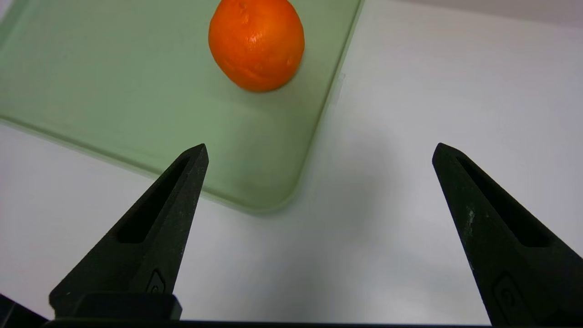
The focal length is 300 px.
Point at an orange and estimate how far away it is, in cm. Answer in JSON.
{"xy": [256, 43], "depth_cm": 20.1}
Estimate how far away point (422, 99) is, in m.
0.244
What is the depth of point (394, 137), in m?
0.240
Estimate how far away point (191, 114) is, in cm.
27.2
